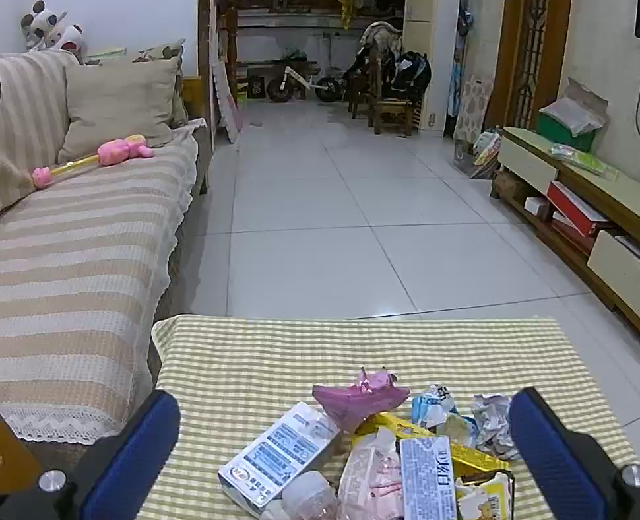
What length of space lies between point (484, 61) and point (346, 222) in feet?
6.212

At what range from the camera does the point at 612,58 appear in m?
1.439

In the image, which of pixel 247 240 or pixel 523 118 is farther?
pixel 523 118

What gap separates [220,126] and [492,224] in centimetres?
214.7

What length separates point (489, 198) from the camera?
2096 mm

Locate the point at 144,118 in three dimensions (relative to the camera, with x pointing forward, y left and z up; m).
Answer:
(1.379, 0.669, 0.539)

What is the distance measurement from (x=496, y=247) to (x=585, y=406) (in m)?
1.343

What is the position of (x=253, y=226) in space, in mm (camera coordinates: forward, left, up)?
(1709, 282, 145)

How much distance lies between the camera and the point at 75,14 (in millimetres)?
1437

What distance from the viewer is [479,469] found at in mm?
278

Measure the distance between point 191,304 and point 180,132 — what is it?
0.715m

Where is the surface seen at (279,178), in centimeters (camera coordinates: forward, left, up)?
(220.3, 22.5, 44.9)

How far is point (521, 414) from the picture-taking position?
0.093 meters

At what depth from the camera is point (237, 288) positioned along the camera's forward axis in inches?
52.70

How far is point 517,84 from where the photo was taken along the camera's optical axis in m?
2.222

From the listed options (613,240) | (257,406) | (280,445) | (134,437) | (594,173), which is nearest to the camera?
(134,437)

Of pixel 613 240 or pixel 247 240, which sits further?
pixel 247 240

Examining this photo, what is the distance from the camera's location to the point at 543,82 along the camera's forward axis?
194.4 centimetres

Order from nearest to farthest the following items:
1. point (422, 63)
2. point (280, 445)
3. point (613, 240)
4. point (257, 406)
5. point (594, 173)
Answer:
point (280, 445)
point (257, 406)
point (613, 240)
point (594, 173)
point (422, 63)

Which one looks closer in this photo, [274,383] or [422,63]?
[274,383]

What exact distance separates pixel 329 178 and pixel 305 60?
106.66 inches

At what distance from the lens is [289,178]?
221.0 cm

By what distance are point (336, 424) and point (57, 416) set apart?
377 mm
